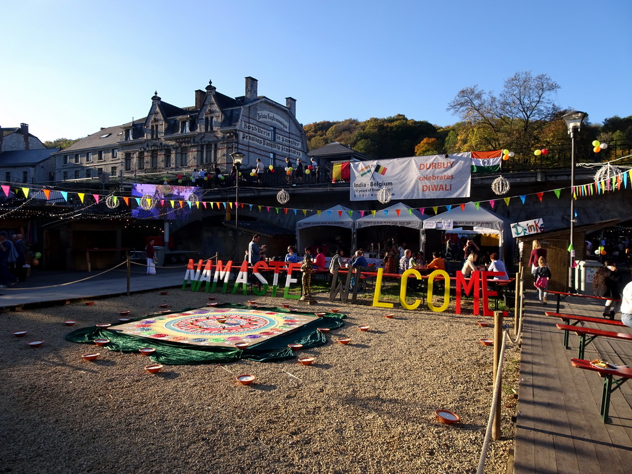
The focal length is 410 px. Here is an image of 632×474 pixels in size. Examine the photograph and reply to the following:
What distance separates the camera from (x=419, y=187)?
17719 millimetres

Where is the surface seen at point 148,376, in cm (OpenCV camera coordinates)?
(-219, 182, 541)

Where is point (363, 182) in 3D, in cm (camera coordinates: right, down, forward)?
(219, -247, 1892)

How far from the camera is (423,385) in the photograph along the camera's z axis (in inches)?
202

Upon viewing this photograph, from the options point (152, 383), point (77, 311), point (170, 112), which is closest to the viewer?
point (152, 383)

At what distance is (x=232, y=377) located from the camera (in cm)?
540

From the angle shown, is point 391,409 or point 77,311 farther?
point 77,311

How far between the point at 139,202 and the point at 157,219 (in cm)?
232

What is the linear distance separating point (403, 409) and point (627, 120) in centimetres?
4441

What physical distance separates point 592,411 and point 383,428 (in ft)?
6.43

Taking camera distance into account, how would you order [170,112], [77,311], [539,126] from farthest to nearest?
[170,112] > [539,126] > [77,311]

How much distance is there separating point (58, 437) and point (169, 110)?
36.2 meters

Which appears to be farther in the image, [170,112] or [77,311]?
[170,112]

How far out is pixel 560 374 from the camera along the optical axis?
16.1 feet

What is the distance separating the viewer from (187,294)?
12.8 m

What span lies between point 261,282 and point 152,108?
28359mm

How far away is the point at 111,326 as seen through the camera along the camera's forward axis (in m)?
7.98

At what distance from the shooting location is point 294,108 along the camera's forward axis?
3762 centimetres

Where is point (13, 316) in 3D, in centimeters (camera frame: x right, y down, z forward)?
(-661, 175, 905)

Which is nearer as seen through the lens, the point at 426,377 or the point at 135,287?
the point at 426,377

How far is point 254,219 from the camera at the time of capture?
24953 mm

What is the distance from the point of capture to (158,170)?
34469mm

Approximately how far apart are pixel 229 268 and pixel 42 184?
26801mm
